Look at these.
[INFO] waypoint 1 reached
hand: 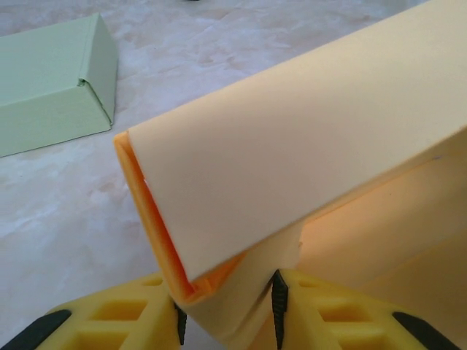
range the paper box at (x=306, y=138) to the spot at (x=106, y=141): 180 mm
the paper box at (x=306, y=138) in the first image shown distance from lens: 68 mm
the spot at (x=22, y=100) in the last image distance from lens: 184 mm
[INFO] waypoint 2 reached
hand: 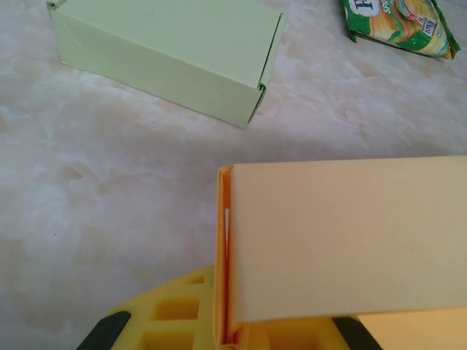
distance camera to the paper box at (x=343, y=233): 59 mm
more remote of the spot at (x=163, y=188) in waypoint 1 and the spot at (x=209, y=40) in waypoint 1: the spot at (x=209, y=40) in waypoint 1
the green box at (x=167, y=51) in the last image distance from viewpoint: 188 mm
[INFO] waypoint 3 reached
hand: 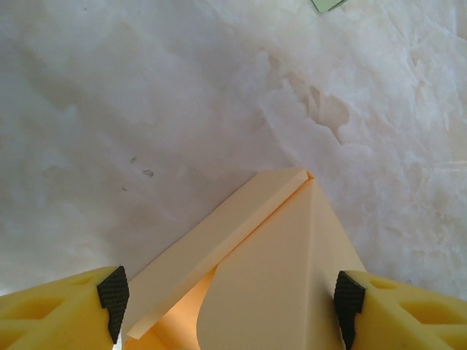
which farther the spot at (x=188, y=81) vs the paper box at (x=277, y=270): the spot at (x=188, y=81)
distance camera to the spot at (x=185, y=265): 120 mm
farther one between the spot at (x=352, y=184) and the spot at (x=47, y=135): the spot at (x=352, y=184)
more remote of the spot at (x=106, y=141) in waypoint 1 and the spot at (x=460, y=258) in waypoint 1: the spot at (x=106, y=141) in waypoint 1
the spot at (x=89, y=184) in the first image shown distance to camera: 189 mm
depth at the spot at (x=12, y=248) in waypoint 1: 167 mm
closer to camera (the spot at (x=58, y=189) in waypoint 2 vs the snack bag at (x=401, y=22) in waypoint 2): the spot at (x=58, y=189) in waypoint 2
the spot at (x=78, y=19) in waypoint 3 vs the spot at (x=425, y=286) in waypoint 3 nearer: the spot at (x=78, y=19) in waypoint 3
